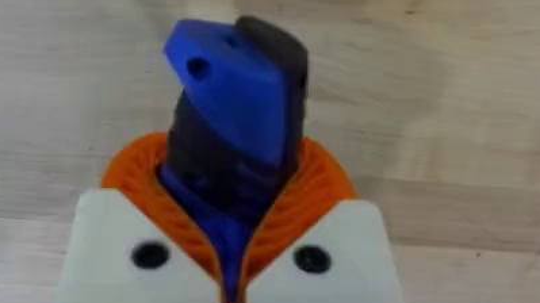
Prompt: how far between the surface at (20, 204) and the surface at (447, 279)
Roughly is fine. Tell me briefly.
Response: About 294mm, straight-line.

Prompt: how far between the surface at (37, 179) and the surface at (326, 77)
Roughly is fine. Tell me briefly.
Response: About 190mm, straight-line.

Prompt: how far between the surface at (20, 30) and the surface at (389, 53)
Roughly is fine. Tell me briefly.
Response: About 217mm, straight-line.

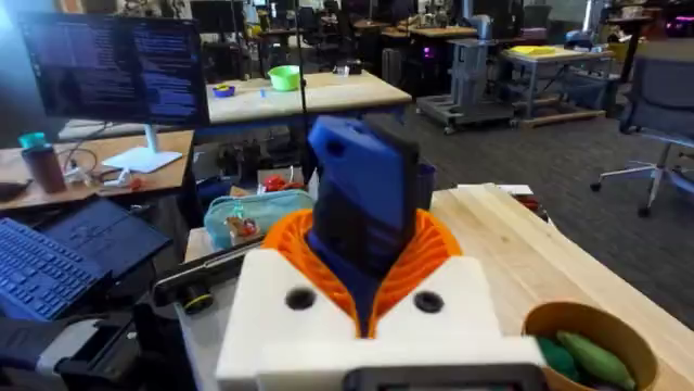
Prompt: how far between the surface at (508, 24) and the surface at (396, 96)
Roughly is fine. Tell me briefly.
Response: About 2612mm, straight-line.

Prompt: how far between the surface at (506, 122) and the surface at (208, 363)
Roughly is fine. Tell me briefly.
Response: About 3525mm, straight-line.

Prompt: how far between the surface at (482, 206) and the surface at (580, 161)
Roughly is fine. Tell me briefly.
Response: About 2237mm, straight-line.

